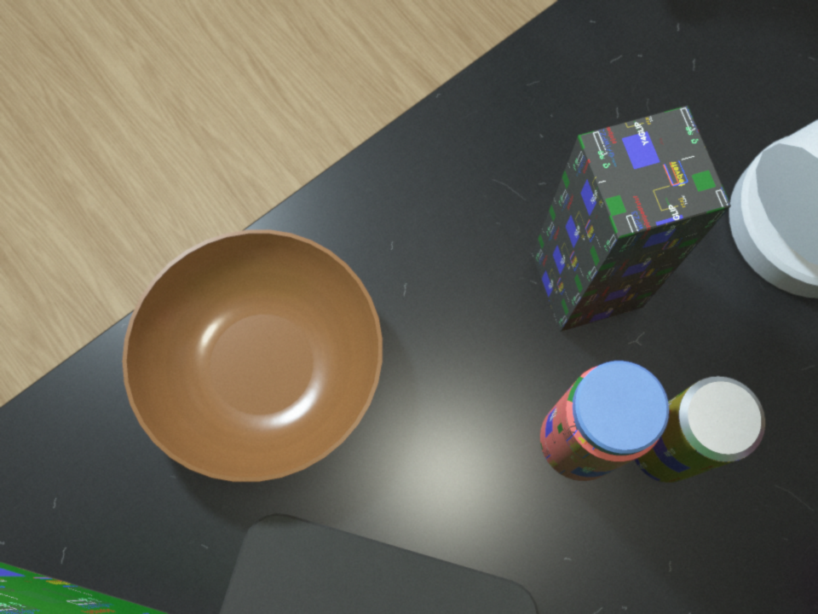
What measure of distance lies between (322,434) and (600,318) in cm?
23.4

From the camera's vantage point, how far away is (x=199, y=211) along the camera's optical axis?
1.60 metres

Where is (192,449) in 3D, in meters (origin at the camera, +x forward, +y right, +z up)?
(0.652, -0.156, -0.103)

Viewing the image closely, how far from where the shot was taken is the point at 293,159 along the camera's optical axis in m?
1.63

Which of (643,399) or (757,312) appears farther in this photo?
(757,312)

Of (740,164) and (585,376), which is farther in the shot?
(740,164)

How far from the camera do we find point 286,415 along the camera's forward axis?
26.97 inches

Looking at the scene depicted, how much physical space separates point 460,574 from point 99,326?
1.06 metres

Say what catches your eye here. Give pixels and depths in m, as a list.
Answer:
- box (626, 216): 0.518 m
- bowl (252, 356): 0.699 m

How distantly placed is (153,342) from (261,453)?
0.384ft

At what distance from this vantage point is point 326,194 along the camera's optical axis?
2.438ft

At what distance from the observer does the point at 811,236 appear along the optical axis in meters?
0.65

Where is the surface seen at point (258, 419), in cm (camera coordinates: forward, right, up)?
(68.5, -11.4, -8.5)

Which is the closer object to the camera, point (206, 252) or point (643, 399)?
point (643, 399)

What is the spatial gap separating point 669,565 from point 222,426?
34.5cm

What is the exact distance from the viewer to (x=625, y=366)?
556 millimetres

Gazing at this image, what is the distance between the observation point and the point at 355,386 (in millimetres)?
671

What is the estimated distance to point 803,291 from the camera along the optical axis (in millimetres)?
706
